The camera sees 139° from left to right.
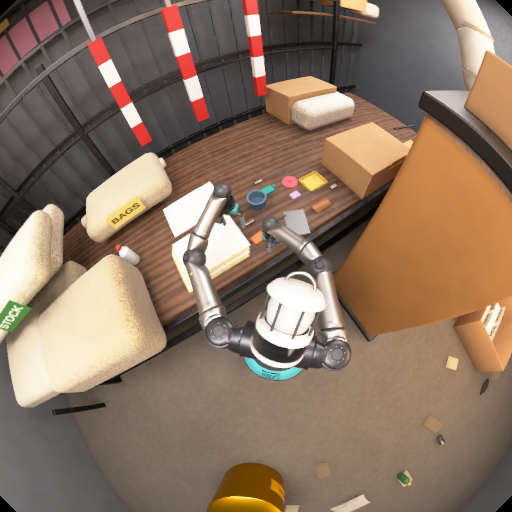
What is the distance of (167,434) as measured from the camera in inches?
52.19

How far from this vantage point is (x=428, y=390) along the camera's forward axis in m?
1.216

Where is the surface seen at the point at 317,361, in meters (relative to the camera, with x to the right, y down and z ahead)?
(0.177, 0.303, 0.538)

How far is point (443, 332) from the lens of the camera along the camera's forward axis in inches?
55.57

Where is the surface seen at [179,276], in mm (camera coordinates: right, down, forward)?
(-403, 108, 1059)

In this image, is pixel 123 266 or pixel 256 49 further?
pixel 256 49

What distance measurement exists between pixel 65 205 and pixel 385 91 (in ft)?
17.260

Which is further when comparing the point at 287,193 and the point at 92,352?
the point at 287,193

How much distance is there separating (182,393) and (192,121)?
304.5 centimetres

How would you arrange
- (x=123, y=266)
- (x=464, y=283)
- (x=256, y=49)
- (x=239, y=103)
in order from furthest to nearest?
(x=239, y=103) > (x=256, y=49) > (x=123, y=266) > (x=464, y=283)

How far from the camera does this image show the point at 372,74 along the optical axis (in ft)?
7.562

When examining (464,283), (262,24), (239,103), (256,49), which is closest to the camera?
(464,283)

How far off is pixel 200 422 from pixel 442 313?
1.902 metres

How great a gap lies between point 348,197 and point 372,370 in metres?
1.415

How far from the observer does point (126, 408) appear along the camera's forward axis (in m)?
1.433

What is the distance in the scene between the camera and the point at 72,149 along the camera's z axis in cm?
154.2

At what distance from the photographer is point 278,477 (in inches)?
40.77

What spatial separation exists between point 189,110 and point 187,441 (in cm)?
356.7

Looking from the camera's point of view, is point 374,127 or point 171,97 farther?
point 171,97

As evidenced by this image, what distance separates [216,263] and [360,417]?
67.64 inches

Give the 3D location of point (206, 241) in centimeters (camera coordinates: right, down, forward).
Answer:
(-18.0, -5.3, 75.4)

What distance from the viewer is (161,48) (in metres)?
1.266

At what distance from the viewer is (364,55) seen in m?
2.110
